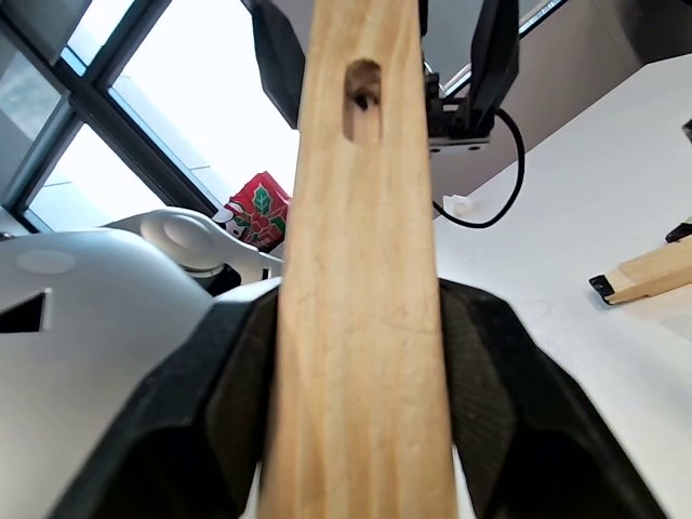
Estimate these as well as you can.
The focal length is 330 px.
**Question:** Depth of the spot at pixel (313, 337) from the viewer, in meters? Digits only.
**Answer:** 0.075

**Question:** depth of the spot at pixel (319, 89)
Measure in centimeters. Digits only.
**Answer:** 9.9

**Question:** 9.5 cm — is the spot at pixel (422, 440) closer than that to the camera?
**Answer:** Yes

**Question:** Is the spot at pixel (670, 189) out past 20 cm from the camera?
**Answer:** Yes

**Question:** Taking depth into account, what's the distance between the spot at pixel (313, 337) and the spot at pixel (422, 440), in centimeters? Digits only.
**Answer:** 3.1

